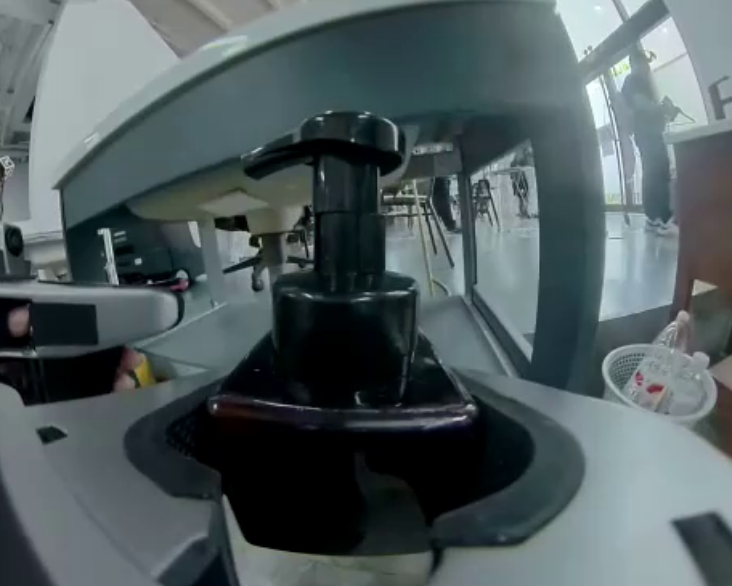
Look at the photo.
**Question:** From where this photo was taken, how far away is the black pump bottle located at (345,309)?
A. 7.5 centimetres B. 13.4 centimetres
**Answer:** A.

**Question:** depth of the spot at pixel (414,124)
A. 24.5 centimetres B. 12.6 centimetres
**Answer:** B.

**Question:** I'm wondering how far the spot at pixel (469,183) is from the black pump bottle located at (345,309).
A. 45.6 centimetres B. 11.3 centimetres C. 18.0 centimetres D. 28.7 centimetres
**Answer:** A.

**Question:** How far does the spot at pixel (416,159) lie from the point of view of this shot?
A. 208.3 centimetres B. 20.2 centimetres C. 95.7 centimetres D. 44.0 centimetres
**Answer:** D.

**Question:** Can you tell if the spot at pixel (199,143) is closer to the camera than the spot at pixel (508,97)?
A. No B. Yes
**Answer:** A.

**Question:** Which one's further back, the spot at pixel (331,264) or the spot at pixel (469,183)?
A. the spot at pixel (331,264) B. the spot at pixel (469,183)
**Answer:** B.

